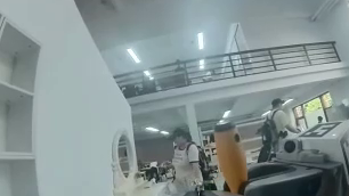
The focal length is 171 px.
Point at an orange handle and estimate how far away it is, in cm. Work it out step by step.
Pixel: (228, 157)
Opposite edges: (218, 160), (246, 155)
Apparent span = sqrt((246 - 218)**2 + (160 - 155)**2) = 28 px
True span ~ 2.7 cm
Depth = focal length * true span / apparent span = 171 * 2.7 / 28 = 16.5 cm
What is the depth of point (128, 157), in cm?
251.8
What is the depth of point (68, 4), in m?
1.52
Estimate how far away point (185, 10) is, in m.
4.80
